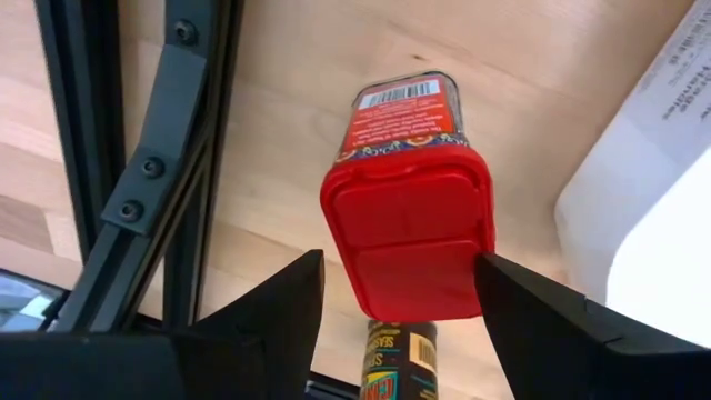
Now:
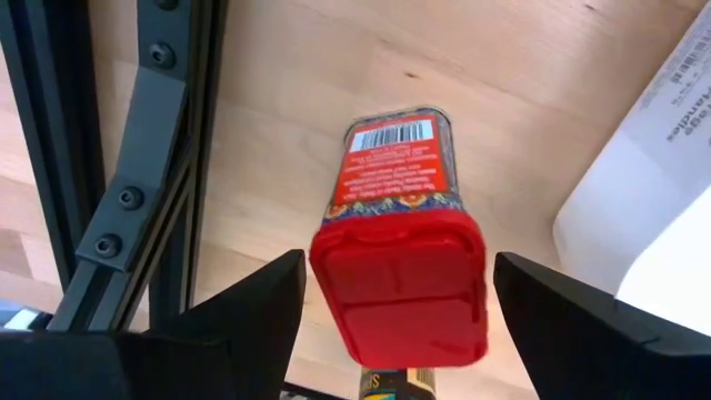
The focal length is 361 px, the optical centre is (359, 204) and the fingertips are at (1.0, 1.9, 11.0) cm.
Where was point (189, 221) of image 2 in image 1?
[204, 198]
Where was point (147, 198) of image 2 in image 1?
[167, 168]
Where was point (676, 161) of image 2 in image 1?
[671, 137]
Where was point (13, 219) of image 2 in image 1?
[38, 194]
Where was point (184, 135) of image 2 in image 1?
[204, 109]
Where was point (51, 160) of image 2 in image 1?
[78, 135]
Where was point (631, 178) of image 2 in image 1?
[629, 156]
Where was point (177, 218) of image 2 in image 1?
[193, 193]
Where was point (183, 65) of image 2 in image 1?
[205, 41]
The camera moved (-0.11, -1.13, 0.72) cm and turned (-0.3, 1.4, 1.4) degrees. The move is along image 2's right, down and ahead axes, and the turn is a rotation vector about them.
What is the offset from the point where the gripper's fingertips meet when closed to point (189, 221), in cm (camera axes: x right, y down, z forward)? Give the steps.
Match in image 1: (204, 198)
Lens distortion: small
With the camera's turn undone = (204, 198) rotated by (0.3, -1.4, -1.4) degrees = (193, 200)
Parallax in y = 200 - 221 = -21 px
Pixels from centre = 200 - 204 = -4 px
Depth = (focal length * move down - pixels from centre * move ahead) / parallax = (361 * (-1.13) - (-4) * 0.72) / (-21) = (-407.93 - (-2.88)) / (-21) = -405.05 / (-21) = 19.3 cm
Right of the camera = (x - centre x) * depth / focal length = (189 - 359) * 19.3 / 361 = -9.1 cm
Down from the camera = (y - centre y) * depth / focal length = (221 - 204) * 19.3 / 361 = 0.9 cm
From the fingertips = (right, down, depth) - fingertips = (-9.1, 0.9, 19.3) - (1.0, 1.9, 11.0) = (-10.1, -1.0, 8.3) cm
Is that point where the fingertips would close? no
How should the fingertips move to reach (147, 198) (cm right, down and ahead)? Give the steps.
Match in image 1: (167, 168)
Lens distortion: small
With the camera's turn undone = (167, 168) rotated by (0.3, -1.4, -1.4) degrees = (155, 170)
Parallax in y = 170 - 198 = -28 px
Pixels from centre = 170 - 204 = -34 px
Depth = (focal length * move down - pixels from centre * move ahead) / parallax = (361 * (-1.13) - (-34) * 0.72) / (-28) = (-407.93 - (-24.48)) / (-28) = -383.45 / (-28) = 13.7 cm
Right of the camera = (x - centre x) * depth / focal length = (147 - 359) * 13.7 / 361 = -8.0 cm
Down from the camera = (y - centre y) * depth / focal length = (198 - 204) * 13.7 / 361 = -0.2 cm
From the fingertips = (right, down, depth) - fingertips = (-8.0, -0.2, 13.7) - (1.0, 1.9, 11.0) = (-9.0, -2.1, 2.7) cm
Is that point where the fingertips would close? no
